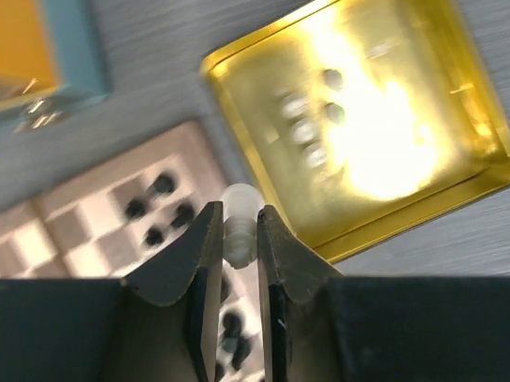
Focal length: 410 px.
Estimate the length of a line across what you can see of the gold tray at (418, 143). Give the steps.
Real size ≈ 17.0 cm
Edge pixels: (253, 171), (479, 58)
Size in the image = sqrt((479 - 253)^2 + (171 - 58)^2) = 253 px
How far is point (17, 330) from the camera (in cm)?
3.1
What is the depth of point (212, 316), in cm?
9.3
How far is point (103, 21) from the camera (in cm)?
33.2
